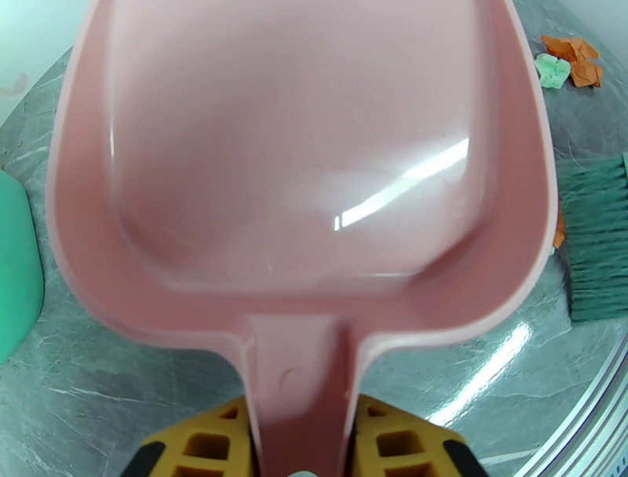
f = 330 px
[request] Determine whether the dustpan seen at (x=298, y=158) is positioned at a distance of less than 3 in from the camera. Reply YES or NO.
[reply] NO
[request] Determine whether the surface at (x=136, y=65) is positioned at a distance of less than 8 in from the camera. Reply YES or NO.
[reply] YES
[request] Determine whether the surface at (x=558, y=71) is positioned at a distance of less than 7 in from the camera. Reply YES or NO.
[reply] NO
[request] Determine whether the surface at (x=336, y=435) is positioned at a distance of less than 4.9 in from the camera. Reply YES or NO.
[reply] YES
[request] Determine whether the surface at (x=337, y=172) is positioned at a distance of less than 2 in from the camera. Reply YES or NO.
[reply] NO
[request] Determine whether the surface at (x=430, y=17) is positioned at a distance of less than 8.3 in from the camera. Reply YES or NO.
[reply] YES
